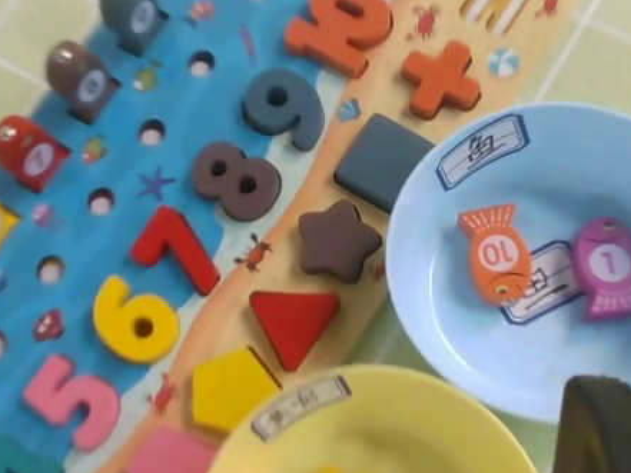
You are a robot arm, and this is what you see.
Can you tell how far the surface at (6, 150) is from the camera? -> 35cm
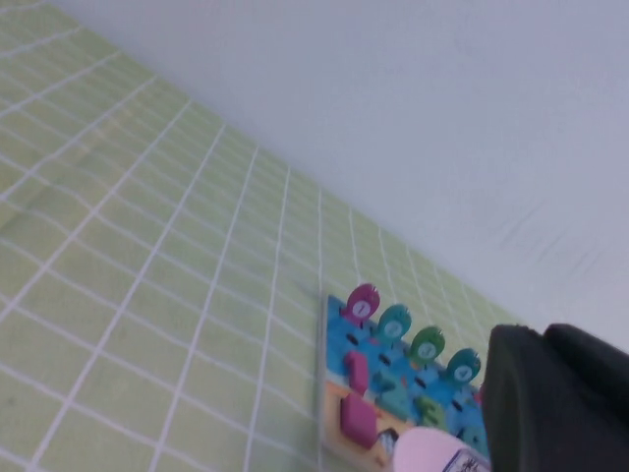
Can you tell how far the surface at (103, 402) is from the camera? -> 29cm
